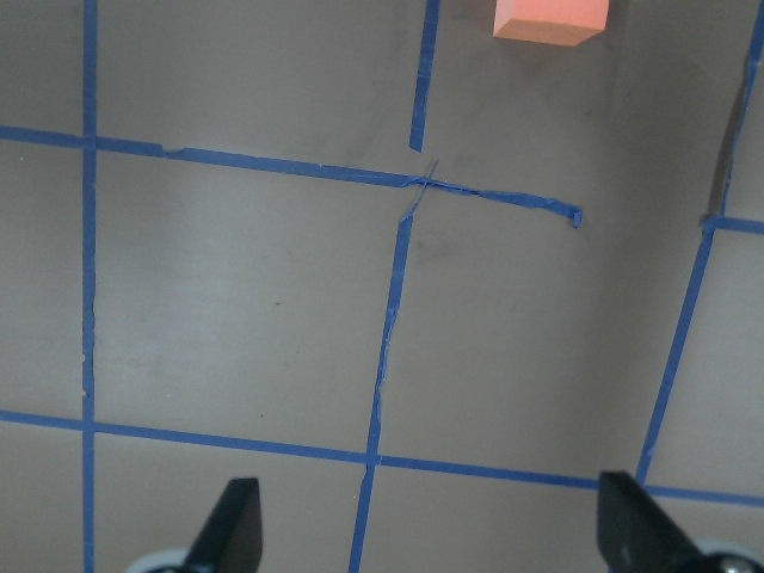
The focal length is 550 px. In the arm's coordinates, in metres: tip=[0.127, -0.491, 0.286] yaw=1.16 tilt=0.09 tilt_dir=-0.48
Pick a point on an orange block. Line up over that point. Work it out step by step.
Orange block: pixel (564, 23)
Spot straight below the gripper: (403, 292)
Offset right in the picture ≈ 0.100 m
Offset up in the picture ≈ 0.184 m
Picture right, in the arm's axes = (cos(yaw), sin(yaw)) = (cos(1.16), sin(1.16)) = (0.399, 0.917)
Picture up, in the arm's axes = (-sin(yaw), cos(yaw)) = (-0.917, 0.399)
Move = offset right · picture right + offset up · picture up = 0.100 · (0.399, 0.917) + 0.184 · (-0.917, 0.399) = (-0.129, 0.165) m
Target = tip + move = (0.127, -0.491) + (-0.129, 0.165) = (-0.002, -0.326) m
Distance to move = √((-0.129)² + 0.165²) = 0.209 m
Already lined up (within 0.02 m)? 0.209 ≥ 0.02, so no
